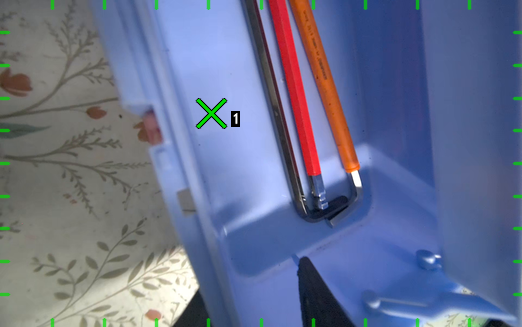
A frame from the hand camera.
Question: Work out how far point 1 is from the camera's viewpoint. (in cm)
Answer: 11.1 cm.

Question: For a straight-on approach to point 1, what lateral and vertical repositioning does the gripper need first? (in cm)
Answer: Left: 2.8 cm, then up: 6.3 cm.

